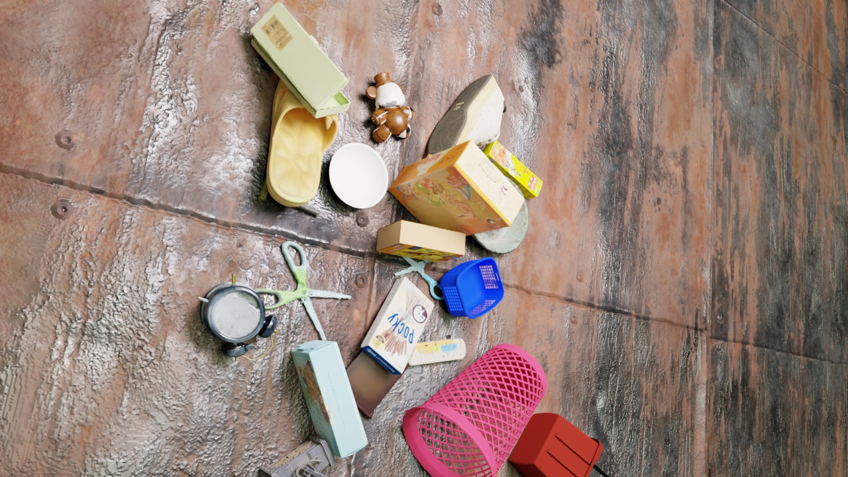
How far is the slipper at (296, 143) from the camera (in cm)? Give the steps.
Opposite edges: (293, 94), (278, 203)
Actual size parallel to the image plane: about 17.2 cm
Size in the image = sqrt((293 - 278)^2 + (203 - 94)^2) = 110 px
Focal length: about 610 px
Distance = focal length * actual size / size in the image = 610 * 17.2 / 110 = 95.4 cm
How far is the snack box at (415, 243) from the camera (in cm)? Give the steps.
Opposite edges: (377, 233), (465, 249)
Actual size parallel to the image plane: about 15.5 cm
Size in the image = sqrt((465 - 377)^2 + (249 - 233)^2) = 89 px
Distance = focal length * actual size / size in the image = 610 * 15.5 / 89 = 106.2 cm
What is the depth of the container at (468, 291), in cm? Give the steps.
Opposite edges: (443, 297), (501, 280)
Actual size parallel to the image plane: about 11.3 cm
Size in the image = sqrt((501 - 443)^2 + (297 - 280)^2) = 60 px
Distance = focal length * actual size / size in the image = 610 * 11.3 / 60 = 114.9 cm
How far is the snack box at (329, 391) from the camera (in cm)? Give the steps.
Opposite edges: (311, 341), (348, 456)
Actual size parallel to the image plane: about 18.8 cm
Size in the image = sqrt((348 - 311)^2 + (456 - 341)^2) = 121 px
Distance = focal length * actual size / size in the image = 610 * 18.8 / 121 = 94.8 cm
